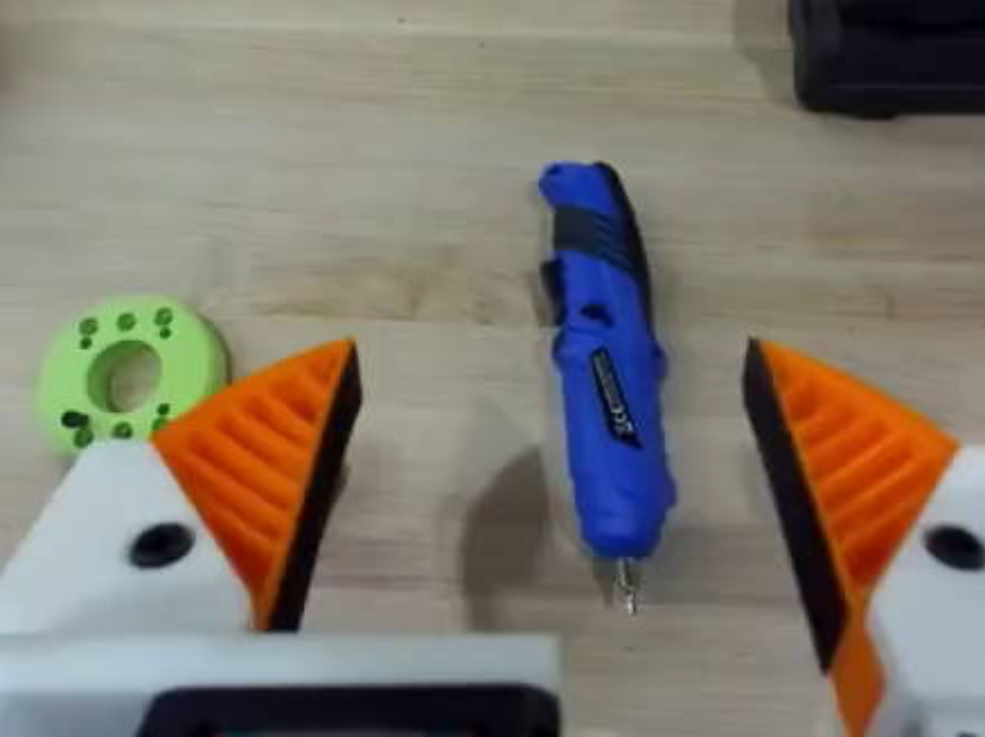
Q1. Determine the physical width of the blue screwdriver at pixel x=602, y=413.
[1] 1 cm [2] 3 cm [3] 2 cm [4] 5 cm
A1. 4

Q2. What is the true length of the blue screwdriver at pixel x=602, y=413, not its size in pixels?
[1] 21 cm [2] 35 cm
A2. 1

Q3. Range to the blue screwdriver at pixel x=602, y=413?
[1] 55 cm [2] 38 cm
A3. 2

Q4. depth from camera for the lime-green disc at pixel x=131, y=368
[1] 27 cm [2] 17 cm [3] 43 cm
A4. 3

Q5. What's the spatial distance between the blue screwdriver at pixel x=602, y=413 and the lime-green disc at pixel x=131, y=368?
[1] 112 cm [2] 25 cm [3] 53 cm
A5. 2

